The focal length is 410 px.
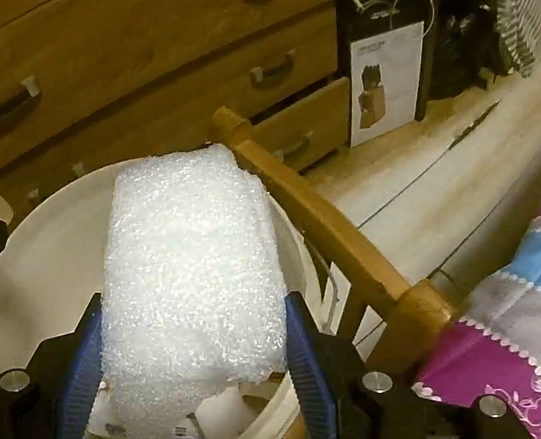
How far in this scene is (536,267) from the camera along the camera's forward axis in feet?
0.901

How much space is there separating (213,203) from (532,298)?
257 millimetres

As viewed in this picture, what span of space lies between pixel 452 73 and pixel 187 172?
111.8 cm

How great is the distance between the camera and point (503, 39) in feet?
3.388

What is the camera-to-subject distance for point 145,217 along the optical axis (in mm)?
126

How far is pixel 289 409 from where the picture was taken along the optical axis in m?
0.217

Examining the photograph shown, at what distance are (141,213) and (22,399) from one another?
0.074m

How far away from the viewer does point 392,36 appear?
0.826m

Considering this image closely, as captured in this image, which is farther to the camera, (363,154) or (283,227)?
(363,154)

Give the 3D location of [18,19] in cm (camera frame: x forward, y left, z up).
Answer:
(39.4, 30.4, 25.1)

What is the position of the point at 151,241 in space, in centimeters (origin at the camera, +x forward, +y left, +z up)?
(12.2, 3.6, -0.7)

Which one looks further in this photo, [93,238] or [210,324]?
[93,238]

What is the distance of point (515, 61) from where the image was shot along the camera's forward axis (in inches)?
43.67

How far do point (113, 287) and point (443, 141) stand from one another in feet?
3.521

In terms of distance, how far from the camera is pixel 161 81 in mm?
605

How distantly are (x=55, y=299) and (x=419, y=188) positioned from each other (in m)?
0.843

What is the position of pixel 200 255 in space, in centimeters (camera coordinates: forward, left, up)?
(12.1, 2.1, -1.1)

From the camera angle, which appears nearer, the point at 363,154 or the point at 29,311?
the point at 29,311

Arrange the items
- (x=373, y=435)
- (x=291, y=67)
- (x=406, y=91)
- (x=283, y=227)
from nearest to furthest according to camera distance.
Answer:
1. (x=373, y=435)
2. (x=283, y=227)
3. (x=291, y=67)
4. (x=406, y=91)

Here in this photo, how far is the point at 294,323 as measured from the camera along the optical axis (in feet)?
0.355

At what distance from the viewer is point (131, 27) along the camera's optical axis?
50.3 centimetres

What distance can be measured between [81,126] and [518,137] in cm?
111.3

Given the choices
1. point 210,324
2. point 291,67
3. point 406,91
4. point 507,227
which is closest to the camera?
point 210,324
